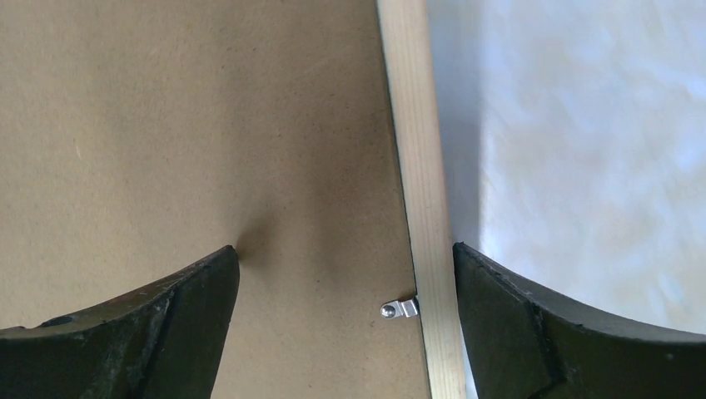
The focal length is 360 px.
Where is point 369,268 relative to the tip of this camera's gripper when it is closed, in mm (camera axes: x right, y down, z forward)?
(11, 7, 1)

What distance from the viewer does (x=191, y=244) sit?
155 millimetres

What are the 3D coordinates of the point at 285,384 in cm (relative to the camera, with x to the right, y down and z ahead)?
(-3.1, 8.5, 16.7)

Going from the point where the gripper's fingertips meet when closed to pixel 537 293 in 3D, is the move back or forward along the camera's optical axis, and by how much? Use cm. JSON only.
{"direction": "back", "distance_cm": 5.6}

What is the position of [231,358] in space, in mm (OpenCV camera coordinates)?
(-57, 73, 166)

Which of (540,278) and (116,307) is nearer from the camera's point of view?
(116,307)

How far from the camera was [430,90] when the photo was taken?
0.405 ft

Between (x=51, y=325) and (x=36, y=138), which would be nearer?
(x=51, y=325)

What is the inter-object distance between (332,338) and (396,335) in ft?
0.093

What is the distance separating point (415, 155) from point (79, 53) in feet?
0.451

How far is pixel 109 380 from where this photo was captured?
0.068 metres

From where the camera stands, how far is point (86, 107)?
146mm

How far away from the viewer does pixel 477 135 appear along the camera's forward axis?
0.450 ft

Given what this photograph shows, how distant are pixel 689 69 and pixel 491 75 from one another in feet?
0.219

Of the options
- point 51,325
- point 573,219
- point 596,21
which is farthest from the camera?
point 573,219

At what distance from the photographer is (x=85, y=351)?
0.203 ft

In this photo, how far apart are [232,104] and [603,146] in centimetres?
14.2

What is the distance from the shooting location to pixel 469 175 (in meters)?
0.142

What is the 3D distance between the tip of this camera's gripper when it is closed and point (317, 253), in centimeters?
1.1

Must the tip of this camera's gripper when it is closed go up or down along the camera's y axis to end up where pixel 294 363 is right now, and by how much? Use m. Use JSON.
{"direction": "down", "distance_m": 0.054}

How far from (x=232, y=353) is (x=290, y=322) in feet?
0.108

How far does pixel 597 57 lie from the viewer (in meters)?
0.126

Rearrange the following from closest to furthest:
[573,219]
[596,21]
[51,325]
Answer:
1. [51,325]
2. [596,21]
3. [573,219]

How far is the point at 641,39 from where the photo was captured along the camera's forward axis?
0.123 meters

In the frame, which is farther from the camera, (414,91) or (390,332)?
(390,332)

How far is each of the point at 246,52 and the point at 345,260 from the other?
0.090m

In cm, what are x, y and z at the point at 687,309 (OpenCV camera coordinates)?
(13.9, 4.5, 14.8)
